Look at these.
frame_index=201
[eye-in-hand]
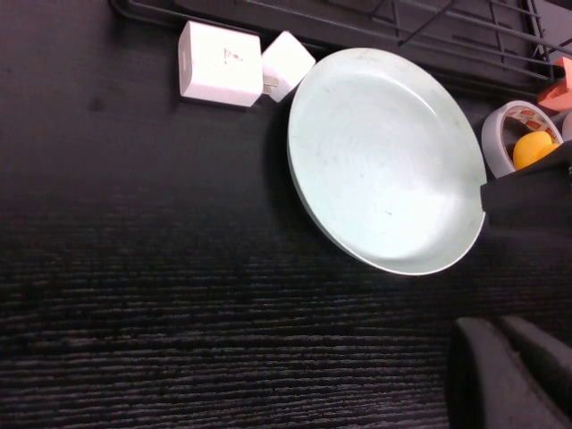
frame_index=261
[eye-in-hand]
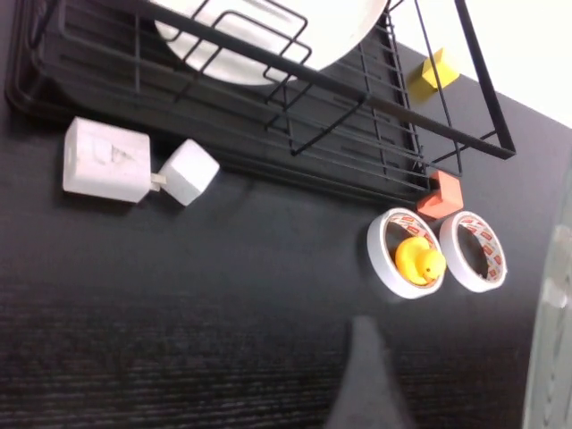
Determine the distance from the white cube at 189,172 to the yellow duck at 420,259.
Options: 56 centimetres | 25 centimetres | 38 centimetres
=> 25 centimetres
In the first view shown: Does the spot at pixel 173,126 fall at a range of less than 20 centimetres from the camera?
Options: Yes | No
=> No
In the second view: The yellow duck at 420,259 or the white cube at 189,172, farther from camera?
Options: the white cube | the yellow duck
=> the yellow duck
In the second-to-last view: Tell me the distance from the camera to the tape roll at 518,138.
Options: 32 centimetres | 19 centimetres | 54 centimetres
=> 54 centimetres
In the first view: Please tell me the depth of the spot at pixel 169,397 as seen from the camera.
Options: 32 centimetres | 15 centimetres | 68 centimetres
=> 32 centimetres
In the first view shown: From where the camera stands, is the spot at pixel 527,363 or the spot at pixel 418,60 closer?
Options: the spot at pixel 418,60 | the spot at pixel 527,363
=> the spot at pixel 527,363
